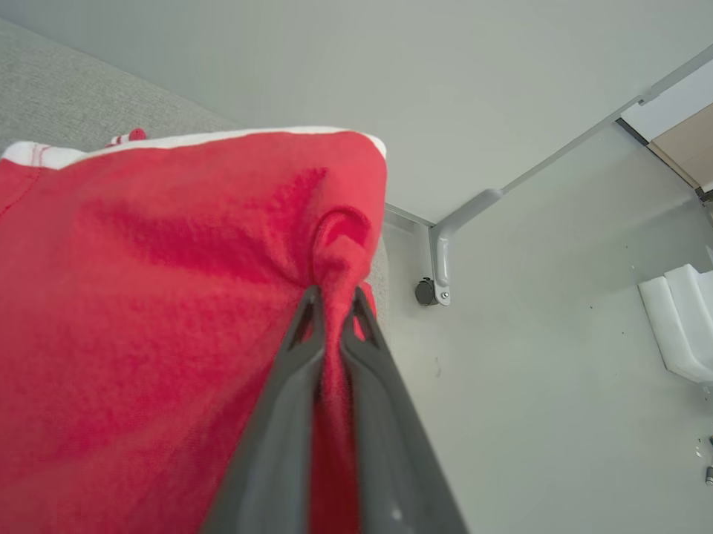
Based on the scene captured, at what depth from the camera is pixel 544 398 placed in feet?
3.223

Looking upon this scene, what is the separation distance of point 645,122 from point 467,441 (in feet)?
8.861

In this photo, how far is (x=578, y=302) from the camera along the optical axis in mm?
1272

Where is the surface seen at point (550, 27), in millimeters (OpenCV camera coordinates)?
(257, -319, 501)

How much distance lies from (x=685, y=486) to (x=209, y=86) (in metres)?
1.666

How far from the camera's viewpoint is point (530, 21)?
49.6cm

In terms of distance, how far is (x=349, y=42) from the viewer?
520 mm

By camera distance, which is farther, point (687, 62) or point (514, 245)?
point (514, 245)

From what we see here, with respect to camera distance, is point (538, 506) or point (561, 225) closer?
point (538, 506)

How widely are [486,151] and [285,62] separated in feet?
1.259

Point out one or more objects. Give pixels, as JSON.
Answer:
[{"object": "red garment", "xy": [103, 297]}]

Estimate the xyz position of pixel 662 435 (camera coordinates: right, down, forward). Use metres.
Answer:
(0.946, 0.525, 1.200)

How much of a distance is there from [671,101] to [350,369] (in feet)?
10.328

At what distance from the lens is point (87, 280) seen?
0.111m

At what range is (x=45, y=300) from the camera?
0.352 ft

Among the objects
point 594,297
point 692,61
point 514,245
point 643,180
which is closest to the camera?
point 692,61

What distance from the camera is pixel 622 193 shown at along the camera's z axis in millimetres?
1963

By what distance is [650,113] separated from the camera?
2.427 m
